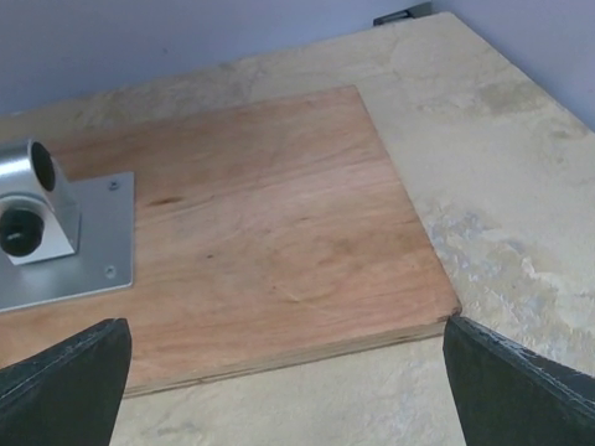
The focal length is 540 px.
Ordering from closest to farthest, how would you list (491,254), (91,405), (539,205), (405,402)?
(91,405), (405,402), (491,254), (539,205)

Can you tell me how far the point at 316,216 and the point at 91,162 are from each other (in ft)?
0.559

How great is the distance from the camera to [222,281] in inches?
11.64

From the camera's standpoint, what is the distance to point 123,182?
1.164 ft

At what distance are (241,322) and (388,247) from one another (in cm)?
9.3

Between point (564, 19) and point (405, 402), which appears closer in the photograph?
point (405, 402)

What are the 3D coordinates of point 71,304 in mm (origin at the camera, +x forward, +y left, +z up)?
(291, 124, -45)

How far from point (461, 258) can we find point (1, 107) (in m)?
0.407

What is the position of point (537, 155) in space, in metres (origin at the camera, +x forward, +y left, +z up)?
(0.366, -0.162, 0.045)

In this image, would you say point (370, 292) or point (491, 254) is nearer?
point (370, 292)

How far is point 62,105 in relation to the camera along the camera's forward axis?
0.463 meters

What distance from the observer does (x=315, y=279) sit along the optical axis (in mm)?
292

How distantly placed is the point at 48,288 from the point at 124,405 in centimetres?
8.5

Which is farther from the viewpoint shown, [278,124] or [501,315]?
[278,124]

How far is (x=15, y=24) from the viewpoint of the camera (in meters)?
0.432

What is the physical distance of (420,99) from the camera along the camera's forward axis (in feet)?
1.380

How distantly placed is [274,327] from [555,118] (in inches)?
10.43

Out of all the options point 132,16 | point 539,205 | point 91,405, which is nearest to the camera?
point 91,405

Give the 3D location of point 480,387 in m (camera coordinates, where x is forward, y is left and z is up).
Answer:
(0.117, -0.040, -0.036)

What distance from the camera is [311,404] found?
0.833 ft

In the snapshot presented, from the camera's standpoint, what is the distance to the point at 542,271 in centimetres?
29.8

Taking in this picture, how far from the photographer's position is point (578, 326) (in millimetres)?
273

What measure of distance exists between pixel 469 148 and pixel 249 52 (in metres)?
0.235
